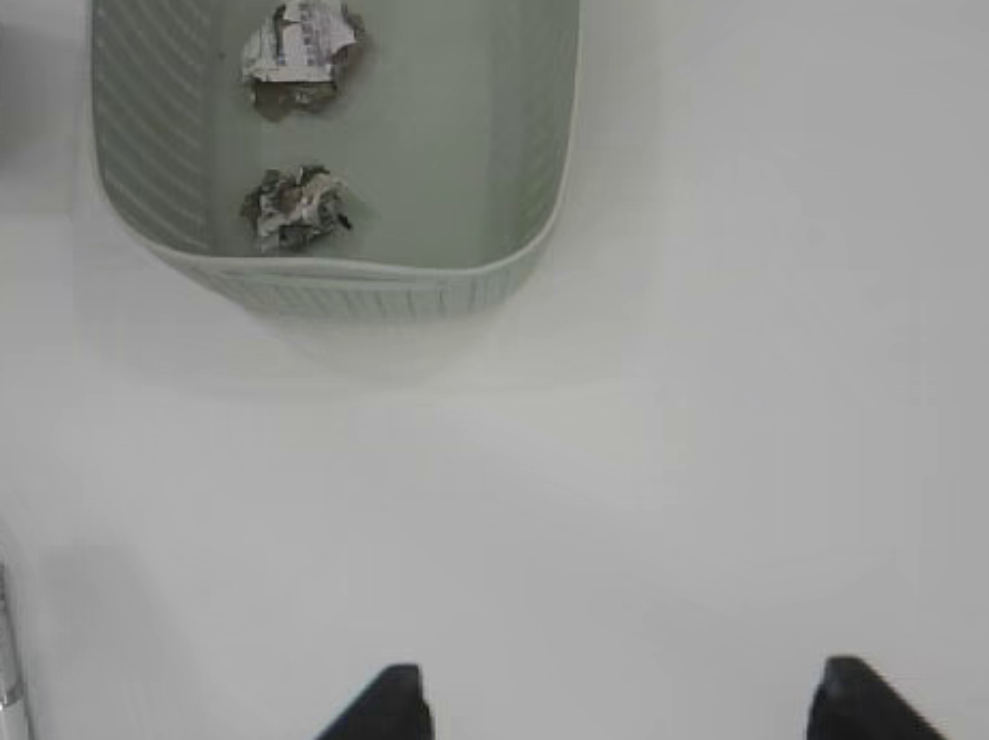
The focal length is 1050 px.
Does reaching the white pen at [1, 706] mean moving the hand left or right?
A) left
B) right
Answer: A)
